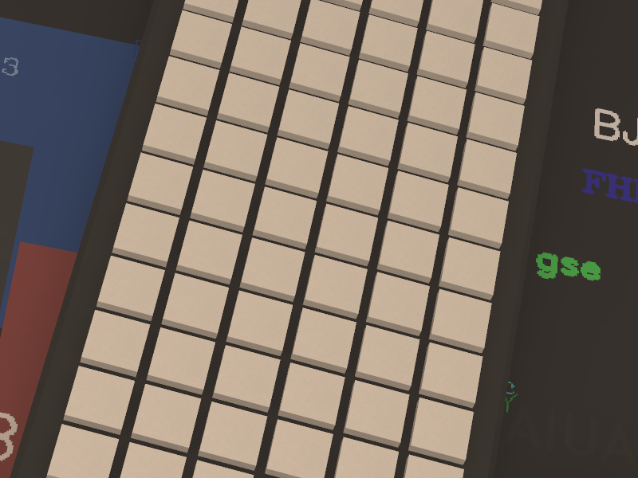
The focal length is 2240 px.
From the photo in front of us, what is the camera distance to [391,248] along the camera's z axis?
662mm

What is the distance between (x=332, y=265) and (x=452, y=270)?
37 mm

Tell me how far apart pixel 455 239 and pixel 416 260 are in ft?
0.050

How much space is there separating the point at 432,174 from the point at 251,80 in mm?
62

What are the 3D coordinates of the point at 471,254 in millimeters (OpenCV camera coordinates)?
(45, 5, 667)

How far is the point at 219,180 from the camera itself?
663mm

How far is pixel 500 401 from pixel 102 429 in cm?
11.6

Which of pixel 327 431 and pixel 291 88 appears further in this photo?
pixel 291 88

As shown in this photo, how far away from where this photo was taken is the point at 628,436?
664 millimetres

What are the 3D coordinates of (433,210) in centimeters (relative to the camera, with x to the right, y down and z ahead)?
(3.4, -0.9, 67.3)

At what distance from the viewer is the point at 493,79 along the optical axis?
706mm

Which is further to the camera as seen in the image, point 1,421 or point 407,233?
point 407,233

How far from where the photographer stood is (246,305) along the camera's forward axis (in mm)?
641

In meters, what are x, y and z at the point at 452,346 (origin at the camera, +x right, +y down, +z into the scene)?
(0.039, 0.031, 0.651)

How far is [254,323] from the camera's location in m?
0.638

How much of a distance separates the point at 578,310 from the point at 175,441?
0.470 ft

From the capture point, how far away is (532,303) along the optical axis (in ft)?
2.240

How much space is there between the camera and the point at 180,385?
62.3 cm

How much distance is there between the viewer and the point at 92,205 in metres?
0.655

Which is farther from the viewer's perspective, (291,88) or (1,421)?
(291,88)

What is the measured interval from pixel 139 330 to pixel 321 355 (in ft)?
0.171
